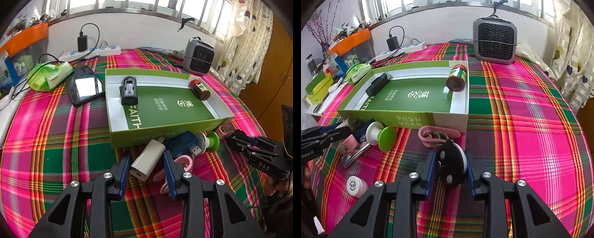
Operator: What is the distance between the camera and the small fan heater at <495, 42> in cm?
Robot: 23.2
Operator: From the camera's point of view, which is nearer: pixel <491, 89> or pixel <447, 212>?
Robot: pixel <447, 212>
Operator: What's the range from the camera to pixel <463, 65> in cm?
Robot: 21.2
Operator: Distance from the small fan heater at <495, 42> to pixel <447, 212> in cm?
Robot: 34.2
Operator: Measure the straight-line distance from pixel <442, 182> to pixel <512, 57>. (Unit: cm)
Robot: 32.3
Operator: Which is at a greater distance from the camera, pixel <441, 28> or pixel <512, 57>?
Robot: pixel <441, 28>
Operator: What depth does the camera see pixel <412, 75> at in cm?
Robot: 24.4
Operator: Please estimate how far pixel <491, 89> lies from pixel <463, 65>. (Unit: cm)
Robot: 7.3
